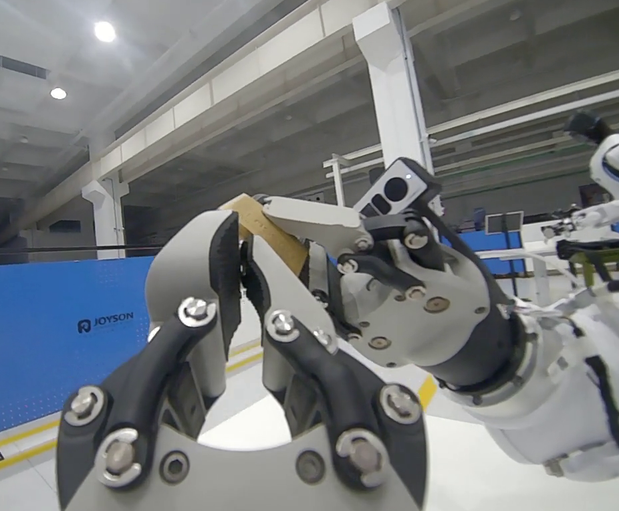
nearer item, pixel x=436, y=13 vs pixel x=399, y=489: pixel x=399, y=489
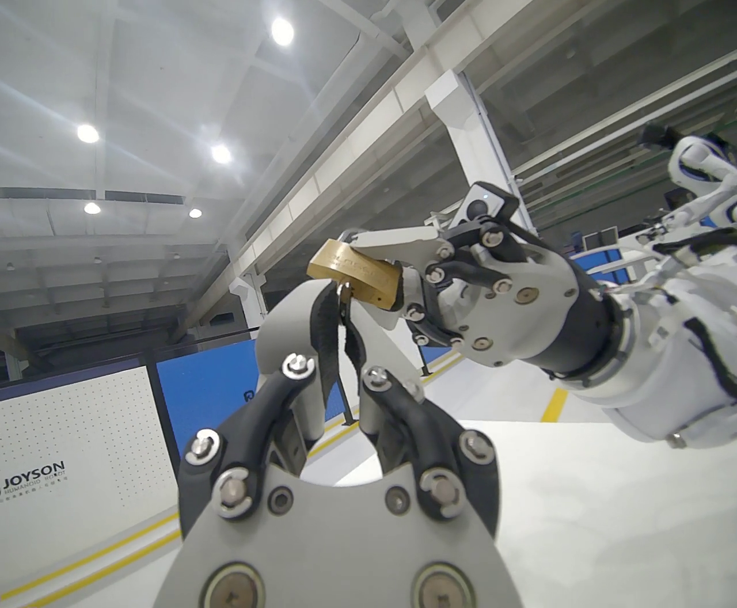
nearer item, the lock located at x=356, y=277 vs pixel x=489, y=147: lock located at x=356, y=277
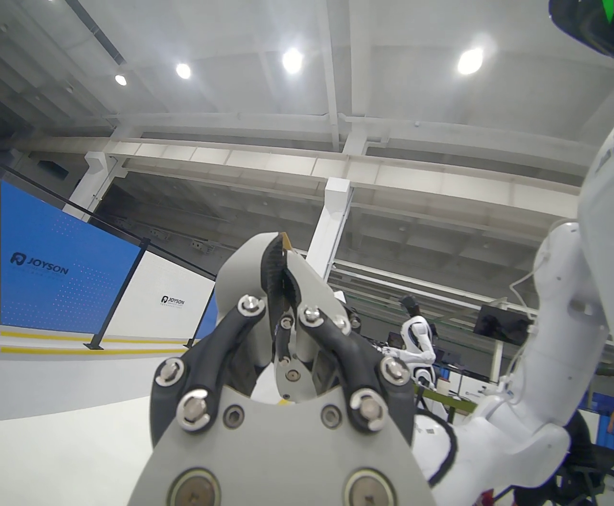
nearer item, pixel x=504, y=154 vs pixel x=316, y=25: pixel x=316, y=25
